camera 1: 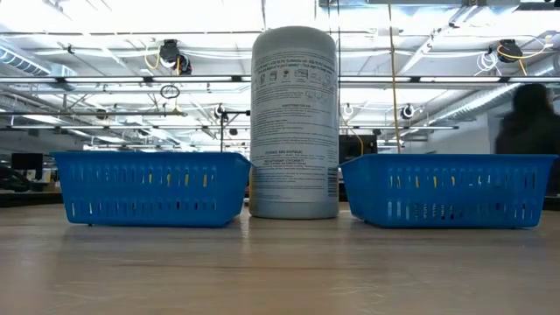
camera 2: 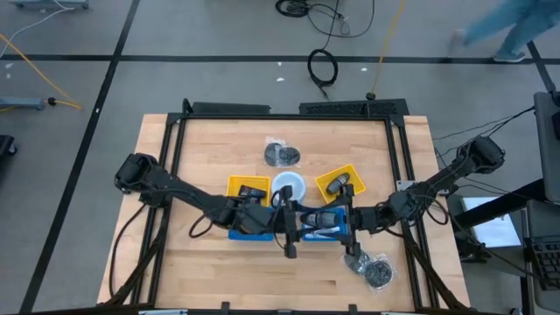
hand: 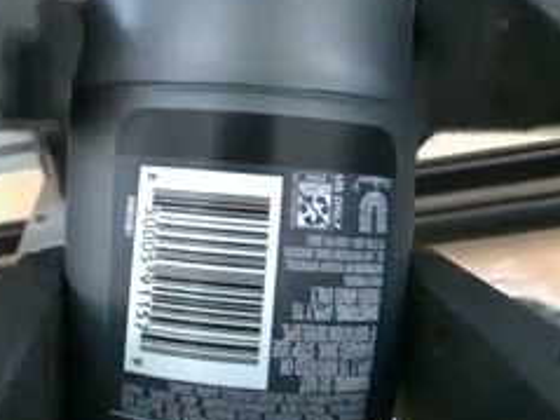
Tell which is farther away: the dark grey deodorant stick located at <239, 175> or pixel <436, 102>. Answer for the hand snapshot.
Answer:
Pixel <436, 102>, I'd say.
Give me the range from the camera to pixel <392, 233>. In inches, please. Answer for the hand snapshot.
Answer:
Roughly 3.6 inches.
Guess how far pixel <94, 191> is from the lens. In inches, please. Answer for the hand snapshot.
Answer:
Depth: 3.4 inches.
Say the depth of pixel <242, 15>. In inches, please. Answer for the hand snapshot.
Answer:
3.2 inches or so.
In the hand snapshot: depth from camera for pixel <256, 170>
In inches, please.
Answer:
Depth: 3.2 inches.
